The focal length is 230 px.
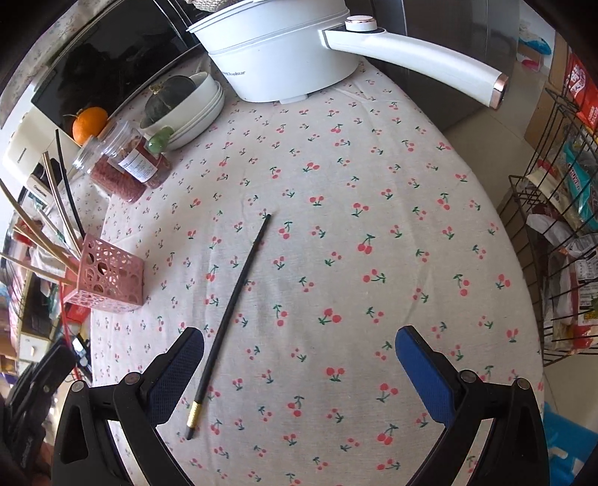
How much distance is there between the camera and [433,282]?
157 millimetres

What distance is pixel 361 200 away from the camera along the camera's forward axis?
0.199 metres

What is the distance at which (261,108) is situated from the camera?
0.294 metres

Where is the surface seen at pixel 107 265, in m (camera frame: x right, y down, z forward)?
(-0.224, 0.003, 0.198)

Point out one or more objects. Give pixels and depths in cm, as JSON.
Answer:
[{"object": "pink holder", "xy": [107, 279], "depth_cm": 19.4}, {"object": "black chopstick", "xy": [234, 296], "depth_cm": 20.0}]

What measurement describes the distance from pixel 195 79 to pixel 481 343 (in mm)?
512

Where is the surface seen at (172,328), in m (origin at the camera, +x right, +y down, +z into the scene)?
(-0.138, 0.070, 0.214)

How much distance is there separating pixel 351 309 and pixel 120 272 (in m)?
0.263

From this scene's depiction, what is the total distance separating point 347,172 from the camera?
21.3 cm

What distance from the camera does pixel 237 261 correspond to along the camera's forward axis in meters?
0.216

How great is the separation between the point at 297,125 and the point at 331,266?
19.3 centimetres

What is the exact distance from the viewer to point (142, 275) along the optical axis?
253mm

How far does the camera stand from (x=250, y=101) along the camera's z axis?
11.23 inches

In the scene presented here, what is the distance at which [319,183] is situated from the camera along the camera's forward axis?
0.218 meters

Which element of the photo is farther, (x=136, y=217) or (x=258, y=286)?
(x=136, y=217)

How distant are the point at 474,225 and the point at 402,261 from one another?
0.078 meters

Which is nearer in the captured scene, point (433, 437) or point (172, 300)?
point (433, 437)

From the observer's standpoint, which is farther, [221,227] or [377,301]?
[221,227]
